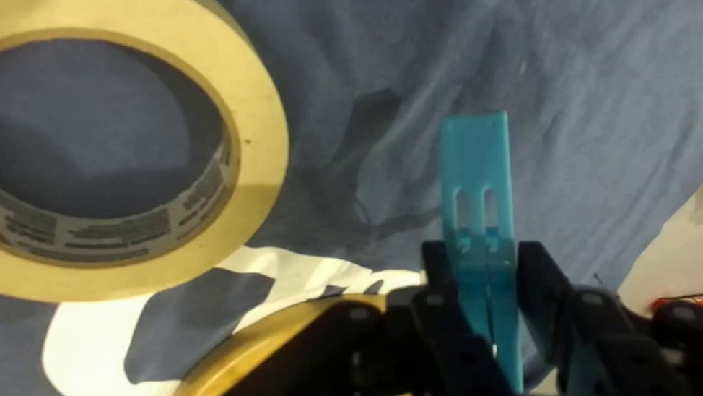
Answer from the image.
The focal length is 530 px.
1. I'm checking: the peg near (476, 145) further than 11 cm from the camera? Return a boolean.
true
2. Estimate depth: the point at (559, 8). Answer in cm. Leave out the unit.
20.9
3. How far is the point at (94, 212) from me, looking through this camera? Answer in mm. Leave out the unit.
197
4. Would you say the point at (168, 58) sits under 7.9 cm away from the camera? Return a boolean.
false
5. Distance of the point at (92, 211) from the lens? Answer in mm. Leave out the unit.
197
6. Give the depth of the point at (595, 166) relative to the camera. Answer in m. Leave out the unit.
0.275
